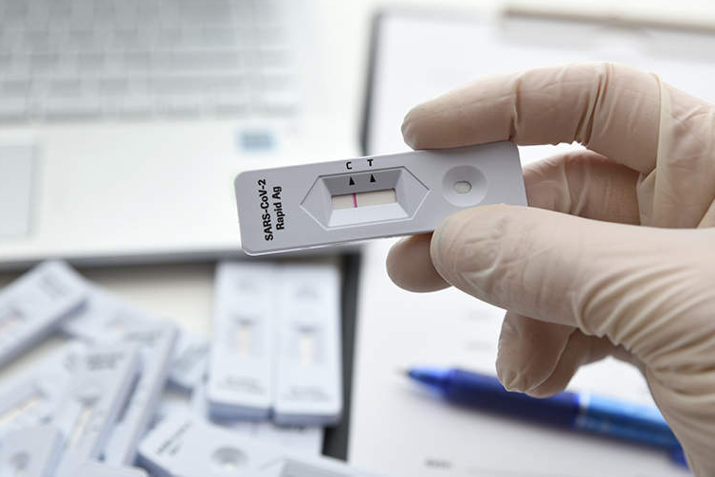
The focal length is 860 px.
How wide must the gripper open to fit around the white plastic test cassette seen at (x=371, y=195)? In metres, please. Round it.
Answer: approximately 0.02 m
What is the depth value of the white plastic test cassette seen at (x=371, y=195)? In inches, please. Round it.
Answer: approximately 8 in
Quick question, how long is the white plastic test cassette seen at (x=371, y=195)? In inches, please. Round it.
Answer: approximately 3 in
